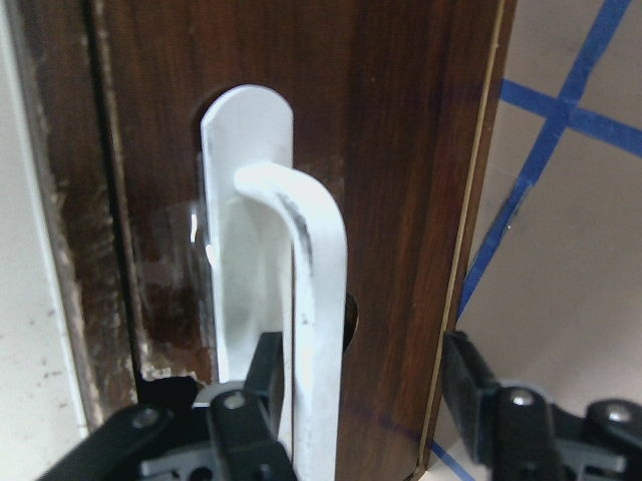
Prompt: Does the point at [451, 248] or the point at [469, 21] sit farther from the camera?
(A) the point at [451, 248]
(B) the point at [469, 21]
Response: A

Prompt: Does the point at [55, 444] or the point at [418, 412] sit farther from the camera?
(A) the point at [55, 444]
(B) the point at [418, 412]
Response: B

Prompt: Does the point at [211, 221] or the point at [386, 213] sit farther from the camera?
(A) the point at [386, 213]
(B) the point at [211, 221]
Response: A

